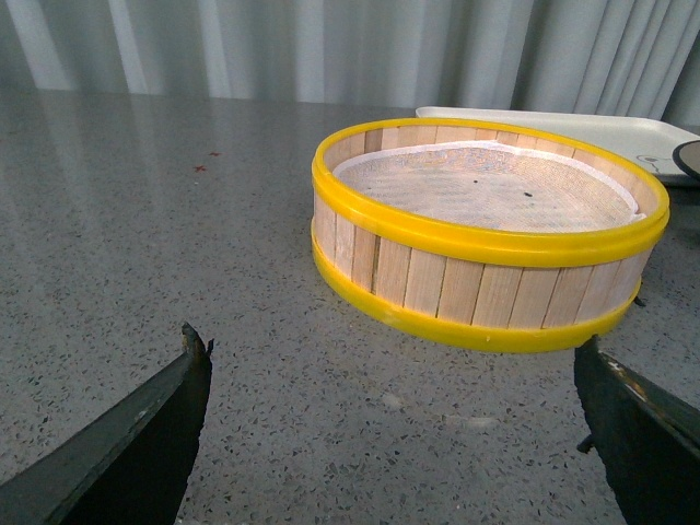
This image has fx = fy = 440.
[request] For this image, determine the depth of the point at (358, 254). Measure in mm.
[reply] It's roughly 234mm from the lens.
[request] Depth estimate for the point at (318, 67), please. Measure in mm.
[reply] Roughly 694mm.
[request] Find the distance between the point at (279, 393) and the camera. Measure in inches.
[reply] The depth is 7.7in.
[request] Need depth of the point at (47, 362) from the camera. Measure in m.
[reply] About 0.205m.
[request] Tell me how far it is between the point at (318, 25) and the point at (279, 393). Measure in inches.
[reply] 24.9in
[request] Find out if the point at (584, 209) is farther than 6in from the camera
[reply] yes
